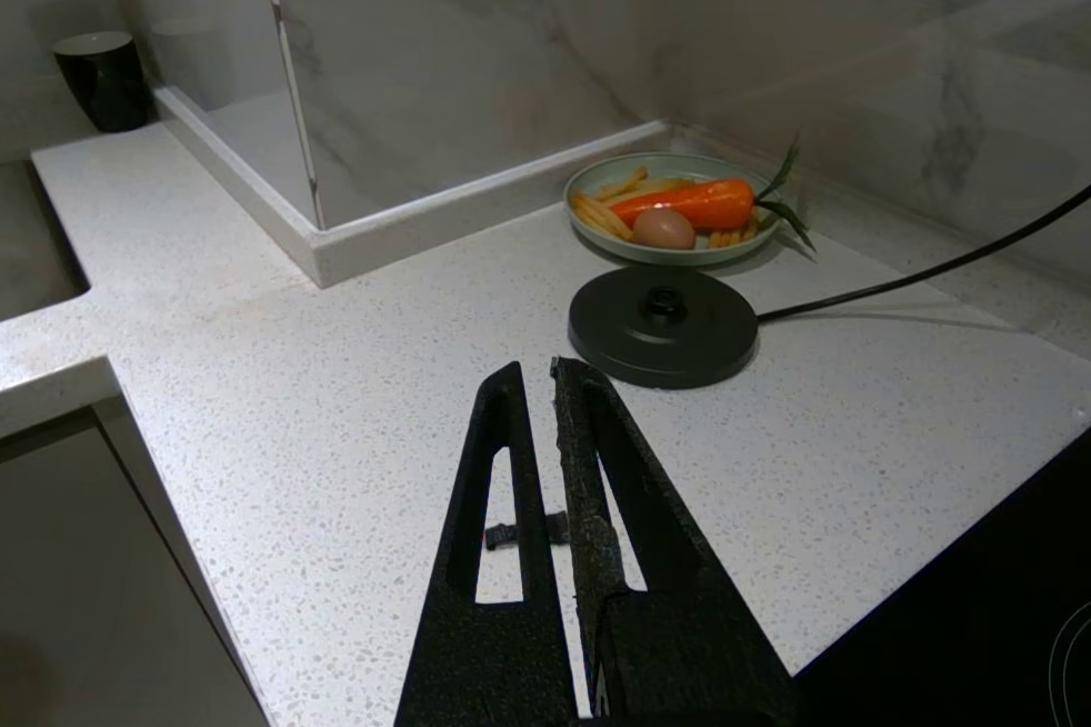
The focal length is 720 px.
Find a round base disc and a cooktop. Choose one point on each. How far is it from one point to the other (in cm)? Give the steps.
Round base disc: pixel (661, 324), depth ≈ 53.8 cm
Cooktop: pixel (1027, 657), depth ≈ 34.4 cm
Gap across the image ≈ 22.6 cm
Depth gap = 53.8 - 34.4 = 19.4 cm
Total distance = sqrt(gap across the image^2 + depth gap^2) = sqrt(22.6^2 + 19.4^2) = 29.8 cm
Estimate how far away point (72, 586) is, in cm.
69.2
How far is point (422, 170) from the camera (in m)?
0.636
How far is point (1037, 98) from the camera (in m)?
0.494
